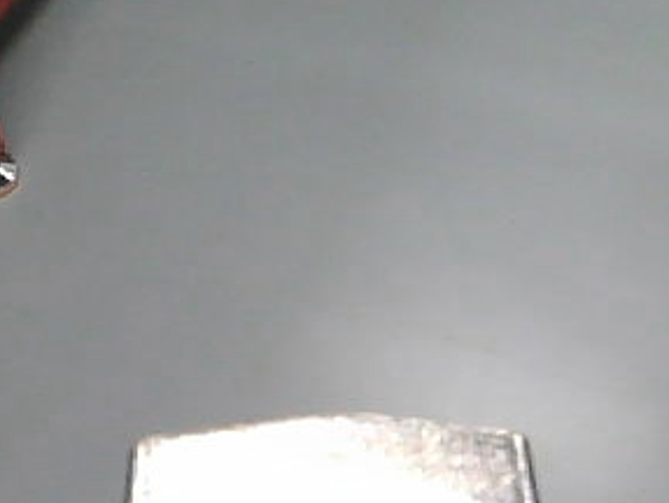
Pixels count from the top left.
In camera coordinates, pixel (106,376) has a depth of 136 centimetres.
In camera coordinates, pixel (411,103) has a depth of 166 centimetres.
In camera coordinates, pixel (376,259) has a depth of 148 centimetres.
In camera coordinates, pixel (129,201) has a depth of 154 centimetres.
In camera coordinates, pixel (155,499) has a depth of 19 centimetres.
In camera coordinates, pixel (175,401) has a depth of 134 centimetres.
